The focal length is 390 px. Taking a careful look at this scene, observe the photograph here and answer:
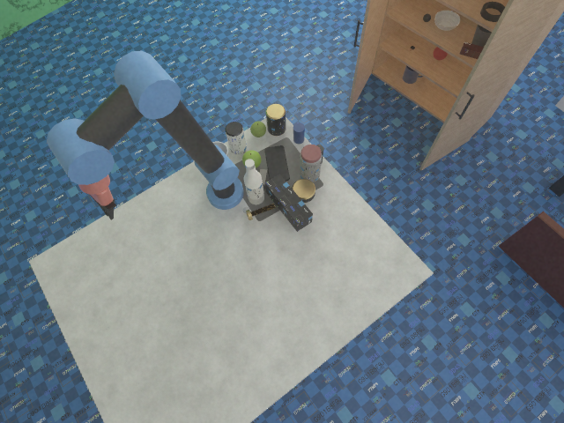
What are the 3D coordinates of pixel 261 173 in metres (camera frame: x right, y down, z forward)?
(-0.076, -0.141, 1.450)

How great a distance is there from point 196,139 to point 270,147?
1.662ft

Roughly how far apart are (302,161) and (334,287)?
17.16 inches

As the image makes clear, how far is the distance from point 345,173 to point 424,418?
4.008 feet

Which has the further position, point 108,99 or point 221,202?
point 221,202

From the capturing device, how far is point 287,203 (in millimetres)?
1344

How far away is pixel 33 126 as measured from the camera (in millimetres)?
2385

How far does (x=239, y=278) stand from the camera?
1308 millimetres

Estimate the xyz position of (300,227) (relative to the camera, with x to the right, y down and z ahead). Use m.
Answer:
(0.062, 0.056, 1.357)

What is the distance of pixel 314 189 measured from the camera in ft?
4.604

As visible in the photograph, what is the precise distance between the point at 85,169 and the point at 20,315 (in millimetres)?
1445

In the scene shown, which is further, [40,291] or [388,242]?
[40,291]

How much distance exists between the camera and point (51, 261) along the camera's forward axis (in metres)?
1.357

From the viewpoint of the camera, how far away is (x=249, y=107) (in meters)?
2.390

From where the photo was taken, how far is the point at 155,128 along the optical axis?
234.8 cm

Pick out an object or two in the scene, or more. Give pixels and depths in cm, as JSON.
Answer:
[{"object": "can", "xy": [276, 119], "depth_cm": 145.8}, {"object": "phone", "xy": [277, 162], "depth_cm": 149.0}, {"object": "cylinder", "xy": [299, 133], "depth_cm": 147.4}]

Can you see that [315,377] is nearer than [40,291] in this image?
Yes

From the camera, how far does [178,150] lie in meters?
2.273
